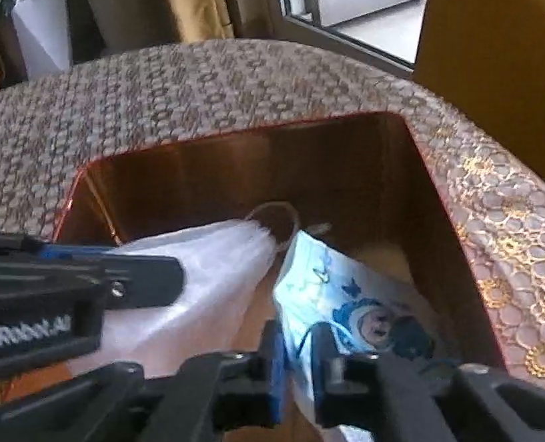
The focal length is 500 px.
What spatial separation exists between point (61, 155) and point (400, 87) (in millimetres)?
290

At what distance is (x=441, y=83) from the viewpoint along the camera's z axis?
2.171 ft

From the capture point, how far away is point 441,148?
318 millimetres

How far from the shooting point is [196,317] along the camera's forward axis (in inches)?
8.02

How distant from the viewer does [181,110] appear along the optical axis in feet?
1.345

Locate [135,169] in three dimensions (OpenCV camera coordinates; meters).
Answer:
(-0.076, -0.028, 0.265)

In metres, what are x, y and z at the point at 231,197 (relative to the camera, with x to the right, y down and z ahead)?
(-0.023, -0.013, 0.278)

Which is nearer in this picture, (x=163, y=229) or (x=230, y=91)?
(x=163, y=229)

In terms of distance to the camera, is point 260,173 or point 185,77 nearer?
point 260,173

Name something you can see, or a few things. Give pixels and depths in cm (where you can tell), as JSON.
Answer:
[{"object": "blue cartoon-print mask", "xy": [361, 315]}, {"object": "red shiny box", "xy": [407, 206], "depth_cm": 24.9}]

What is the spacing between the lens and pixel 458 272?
0.179m

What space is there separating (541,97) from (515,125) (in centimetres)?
5.6

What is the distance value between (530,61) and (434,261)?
1.417 feet

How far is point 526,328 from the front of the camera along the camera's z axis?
20.8 centimetres

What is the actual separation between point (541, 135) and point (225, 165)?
0.436 meters

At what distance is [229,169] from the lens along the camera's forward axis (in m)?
0.267

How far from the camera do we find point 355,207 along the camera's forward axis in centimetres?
27.3
